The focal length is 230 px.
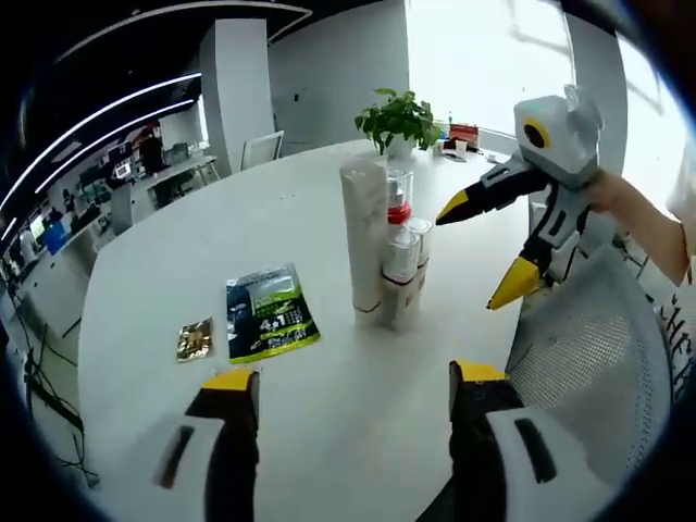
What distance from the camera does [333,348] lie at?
24.6 cm

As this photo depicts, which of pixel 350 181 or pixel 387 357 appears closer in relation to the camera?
pixel 350 181

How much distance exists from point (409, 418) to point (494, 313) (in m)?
0.183

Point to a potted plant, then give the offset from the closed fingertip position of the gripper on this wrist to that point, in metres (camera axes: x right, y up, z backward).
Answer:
(404, 115), offset (0.219, 0.656, -0.683)

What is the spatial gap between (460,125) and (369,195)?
1622 millimetres

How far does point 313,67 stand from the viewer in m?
2.290

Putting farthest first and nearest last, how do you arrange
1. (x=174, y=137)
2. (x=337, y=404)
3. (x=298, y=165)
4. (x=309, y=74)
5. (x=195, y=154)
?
1. (x=174, y=137)
2. (x=195, y=154)
3. (x=309, y=74)
4. (x=298, y=165)
5. (x=337, y=404)

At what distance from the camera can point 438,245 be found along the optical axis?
15.69 inches

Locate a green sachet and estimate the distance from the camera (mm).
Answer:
(268, 313), 287 mm

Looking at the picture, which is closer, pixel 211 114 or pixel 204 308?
pixel 204 308

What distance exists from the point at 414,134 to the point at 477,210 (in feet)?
2.734

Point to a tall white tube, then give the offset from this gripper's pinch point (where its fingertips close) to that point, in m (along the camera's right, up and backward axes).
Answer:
(364,234), offset (0.013, 0.072, -0.063)

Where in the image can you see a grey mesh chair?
(593, 359)

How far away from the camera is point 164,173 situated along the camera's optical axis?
1858 mm

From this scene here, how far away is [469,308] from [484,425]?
0.255 meters

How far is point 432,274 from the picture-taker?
0.336m

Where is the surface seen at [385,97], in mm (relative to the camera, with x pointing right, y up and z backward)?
(377, 1853, -2112)

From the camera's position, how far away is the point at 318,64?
2.233 meters

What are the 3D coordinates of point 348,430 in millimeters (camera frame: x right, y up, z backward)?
(-4, -158, -171)

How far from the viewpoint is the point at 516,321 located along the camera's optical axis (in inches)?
9.79

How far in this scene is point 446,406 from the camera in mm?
180

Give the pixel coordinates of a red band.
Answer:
(399, 218)

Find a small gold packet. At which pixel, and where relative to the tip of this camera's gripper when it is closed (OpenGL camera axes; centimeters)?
[195, 339], offset (-21.4, -5.9, -12.4)
